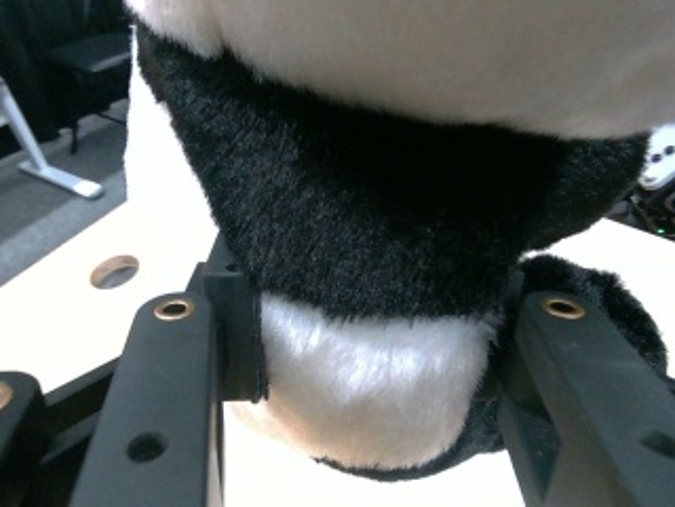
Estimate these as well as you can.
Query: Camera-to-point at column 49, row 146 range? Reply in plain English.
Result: The point at column 49, row 146 lies at roughly 2.10 m from the camera.
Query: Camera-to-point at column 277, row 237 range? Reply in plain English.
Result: The point at column 277, row 237 lies at roughly 0.07 m from the camera.
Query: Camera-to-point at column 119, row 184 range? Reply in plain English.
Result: The point at column 119, row 184 lies at roughly 1.80 m from the camera.
